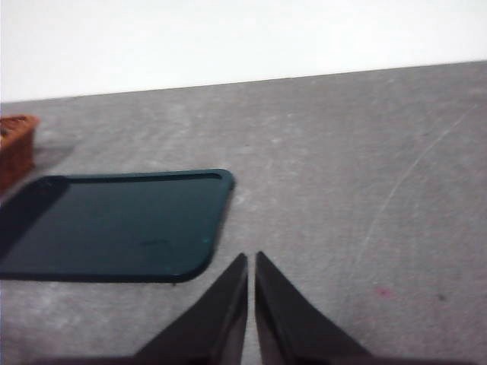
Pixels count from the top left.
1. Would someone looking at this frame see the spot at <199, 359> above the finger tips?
no
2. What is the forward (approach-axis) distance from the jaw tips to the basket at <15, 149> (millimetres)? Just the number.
319
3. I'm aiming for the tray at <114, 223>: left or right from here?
left
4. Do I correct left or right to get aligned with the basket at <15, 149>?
left
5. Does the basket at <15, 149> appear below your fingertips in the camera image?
no
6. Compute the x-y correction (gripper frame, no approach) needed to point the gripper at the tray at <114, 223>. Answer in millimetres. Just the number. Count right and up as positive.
[-138, -96]
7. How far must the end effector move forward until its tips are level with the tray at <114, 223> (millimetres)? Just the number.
208
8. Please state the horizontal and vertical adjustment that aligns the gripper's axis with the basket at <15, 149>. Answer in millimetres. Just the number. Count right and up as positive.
[-297, -48]
